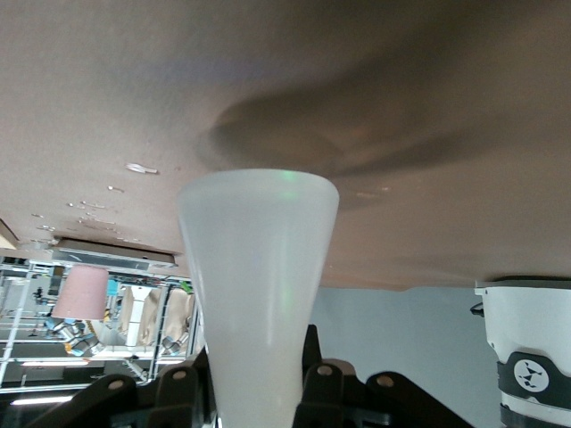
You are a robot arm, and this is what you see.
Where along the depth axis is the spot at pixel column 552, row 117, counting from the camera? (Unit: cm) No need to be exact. Roughly 11 cm from the viewpoint.
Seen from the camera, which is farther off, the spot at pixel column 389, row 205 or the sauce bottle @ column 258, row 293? The spot at pixel column 389, row 205 lies farther out.
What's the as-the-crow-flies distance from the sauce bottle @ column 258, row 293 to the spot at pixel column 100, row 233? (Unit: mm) 412 mm
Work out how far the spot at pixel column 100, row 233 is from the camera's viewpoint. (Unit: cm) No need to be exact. Roughly 46 cm from the viewpoint.
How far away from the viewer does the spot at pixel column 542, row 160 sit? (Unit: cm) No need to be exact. That's 13 cm.
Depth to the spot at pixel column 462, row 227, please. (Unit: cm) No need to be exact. Estimated at 24 cm.
